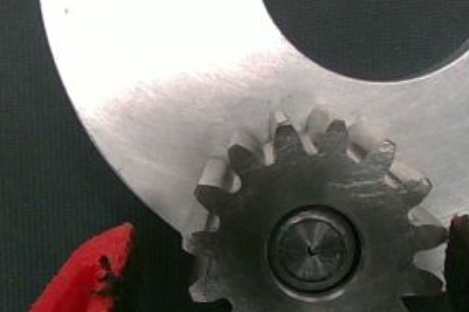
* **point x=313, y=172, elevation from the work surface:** 38 millimeters
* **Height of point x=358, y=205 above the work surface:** 37 millimeters
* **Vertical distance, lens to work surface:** 129 millimeters
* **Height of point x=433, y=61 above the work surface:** 0 millimeters
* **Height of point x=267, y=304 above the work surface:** 35 millimeters
